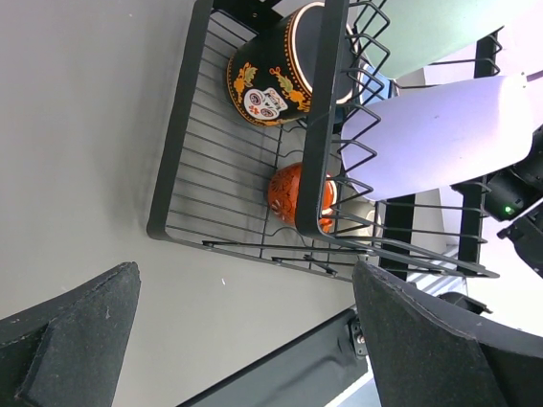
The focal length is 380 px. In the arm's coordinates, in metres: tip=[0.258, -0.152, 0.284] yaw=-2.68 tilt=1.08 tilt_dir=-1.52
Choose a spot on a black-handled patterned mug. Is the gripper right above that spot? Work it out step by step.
Black-handled patterned mug: pixel (281, 72)
Where the gripper would land: (84, 256)
Error right in the image ≈ 0.149 m
Error up in the image ≈ 0.180 m
Image right, in the arm's axes = (cos(yaw), sin(yaw)) = (cos(-2.68), sin(-2.68)) = (-0.895, -0.445)
Image up, in the arm's axes = (-sin(yaw), cos(yaw)) = (0.445, -0.895)
Move = error right · image right + error up · image up = 0.149 · (-0.895, -0.445) + 0.180 · (0.445, -0.895) = (-0.053, -0.227) m
Target = tip + move = (0.258, -0.152) + (-0.053, -0.227) = (0.205, -0.379) m
Length of the move = √((-0.053)² + (-0.227)²) = 0.233 m
Lined up (within 0.02 m)? 0.233 ≥ 0.02, so no
